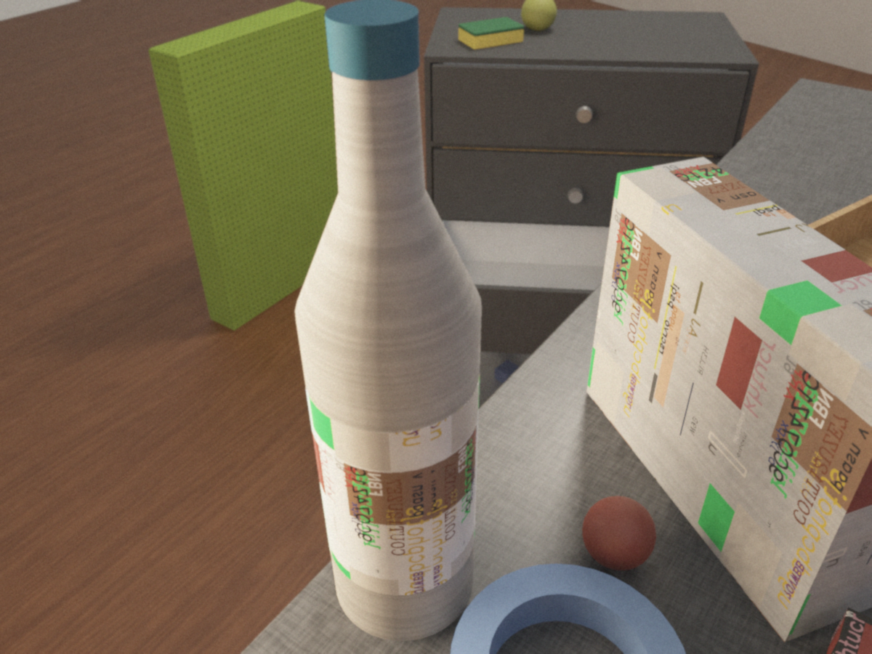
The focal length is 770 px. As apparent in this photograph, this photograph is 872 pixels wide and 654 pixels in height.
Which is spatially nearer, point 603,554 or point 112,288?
point 603,554

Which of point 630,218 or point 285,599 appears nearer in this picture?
point 630,218

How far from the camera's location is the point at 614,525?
0.411 meters

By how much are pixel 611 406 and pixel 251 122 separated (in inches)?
58.02

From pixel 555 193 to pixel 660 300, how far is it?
1027 millimetres

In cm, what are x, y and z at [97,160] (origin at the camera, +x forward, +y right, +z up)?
(280.8, -122.9, 60.2)

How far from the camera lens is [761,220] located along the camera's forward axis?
0.401 meters

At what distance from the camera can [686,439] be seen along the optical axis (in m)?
0.441

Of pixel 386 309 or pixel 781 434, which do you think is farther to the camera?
pixel 781 434

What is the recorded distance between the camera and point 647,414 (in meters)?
0.476

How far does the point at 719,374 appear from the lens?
1.306ft

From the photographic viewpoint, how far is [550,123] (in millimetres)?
1351

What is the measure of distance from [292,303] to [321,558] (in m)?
0.834

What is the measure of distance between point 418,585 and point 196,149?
149.7 centimetres

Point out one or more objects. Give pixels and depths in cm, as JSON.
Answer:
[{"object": "ball", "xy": [619, 533], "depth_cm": 40.9}]

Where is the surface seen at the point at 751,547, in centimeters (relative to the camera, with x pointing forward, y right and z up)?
(40.5, 16.5, -11.5)

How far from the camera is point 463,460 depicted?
1.119ft

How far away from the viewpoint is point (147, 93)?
3349 millimetres
